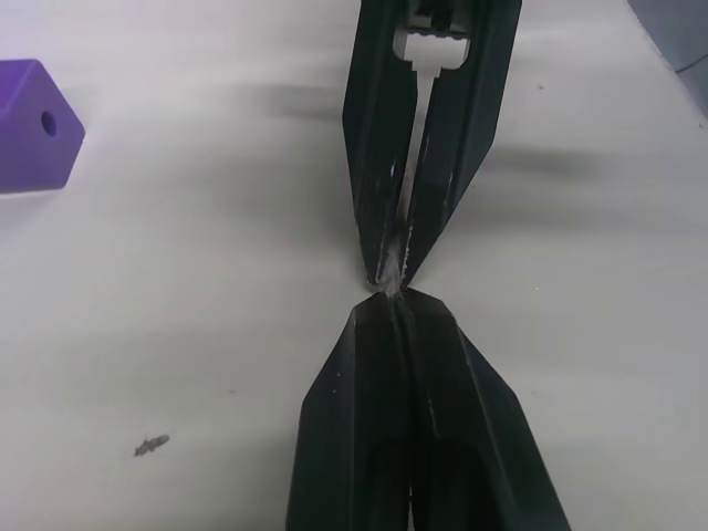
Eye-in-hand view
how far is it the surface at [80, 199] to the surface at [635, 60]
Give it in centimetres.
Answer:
Around 19.6 centimetres, point to point.
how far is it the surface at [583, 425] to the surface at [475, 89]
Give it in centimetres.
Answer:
Around 7.1 centimetres, point to point.
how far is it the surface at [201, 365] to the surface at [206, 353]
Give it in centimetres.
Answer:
Around 0.3 centimetres, point to point.
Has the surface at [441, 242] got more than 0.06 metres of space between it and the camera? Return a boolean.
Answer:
true
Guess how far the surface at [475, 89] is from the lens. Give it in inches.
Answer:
The surface at [475, 89] sits about 3.4 inches away.
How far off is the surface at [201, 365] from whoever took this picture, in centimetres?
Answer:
The depth is 9.8 centimetres.
